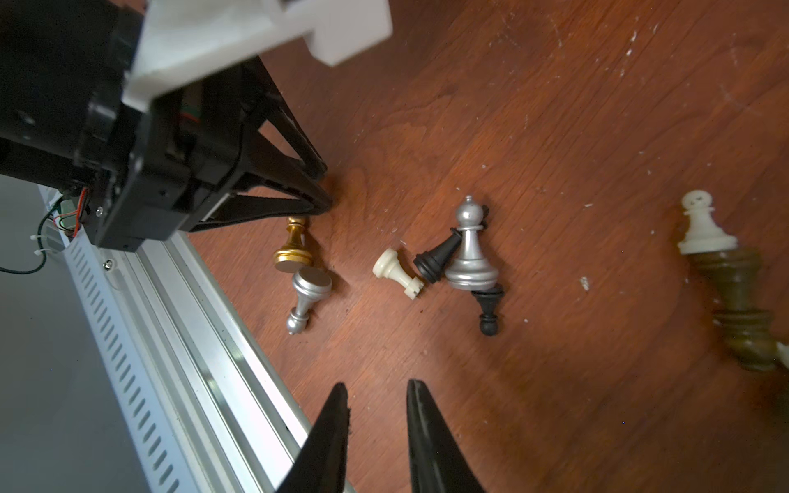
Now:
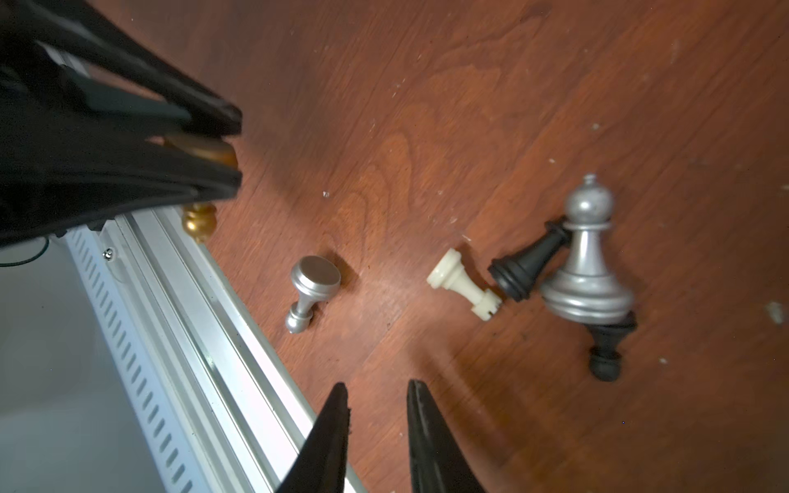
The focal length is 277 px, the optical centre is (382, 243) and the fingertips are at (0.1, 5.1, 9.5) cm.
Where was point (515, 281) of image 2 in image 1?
[429, 268]
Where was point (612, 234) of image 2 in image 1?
[494, 236]
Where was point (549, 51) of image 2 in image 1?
[455, 117]
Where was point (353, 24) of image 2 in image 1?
[327, 90]
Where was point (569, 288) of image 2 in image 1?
[460, 268]
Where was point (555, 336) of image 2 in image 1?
[460, 309]
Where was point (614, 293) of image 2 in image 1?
[486, 269]
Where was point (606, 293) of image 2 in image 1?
[481, 269]
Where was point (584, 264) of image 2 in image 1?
[468, 252]
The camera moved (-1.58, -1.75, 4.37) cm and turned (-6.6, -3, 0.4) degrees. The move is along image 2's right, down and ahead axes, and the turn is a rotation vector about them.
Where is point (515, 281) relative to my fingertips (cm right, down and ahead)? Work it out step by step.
In image 1: (429, 268)
Lens distortion: small
Without the rotation = (429, 268) rotated by (6.6, 3, -0.4) degrees = (444, 236)
Disparity in x = 444 - 515 = -71 px
Pixels from centre = 444 - 382 = 62 px
Depth = (focal length · move right - pixels from centre · move ahead) / disparity = (277 · (-1.58) - 62 · 4.37) / (-71) = (-437.66 - 270.94) / (-71) = -708.6 / (-71) = 10.0 cm
Right of the camera = (x - centre x) · depth / focal length = (515 - 382) · 10.0 / 277 = 4.8 cm
Down from the camera = (y - centre y) · depth / focal length = (281 - 243) · 10.0 / 277 = 1.4 cm
Offset = (right, down, depth) - fingertips = (4.8, 1.4, 10.0) - (0.1, 5.1, 9.5) = (4.7, -3.7, 0.5) cm
Would closing now pinch that exact spot? no
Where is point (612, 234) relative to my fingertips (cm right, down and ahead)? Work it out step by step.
In image 1: (494, 236)
Lens distortion: small
Without the rotation = (494, 236) rotated by (6.6, 3, -0.4) degrees = (512, 202)
Disparity in x = 512 - 612 = -100 px
Pixels from centre = 512 - 382 = 130 px
Depth = (focal length · move right - pixels from centre · move ahead) / disparity = (277 · (-1.58) - 130 · 4.37) / (-100) = (-437.66 - 568.1) / (-100) = -1005.76 / (-100) = 10.1 cm
Right of the camera = (x - centre x) · depth / focal length = (612 - 382) · 10.1 / 277 = 8.4 cm
Down from the camera = (y - centre y) · depth / focal length = (234 - 243) · 10.1 / 277 = -0.3 cm
Offset = (right, down, depth) - fingertips = (8.4, -0.3, 10.1) - (0.1, 5.1, 9.5) = (8.3, -5.4, 0.6) cm
Would closing now pinch that exact spot? no
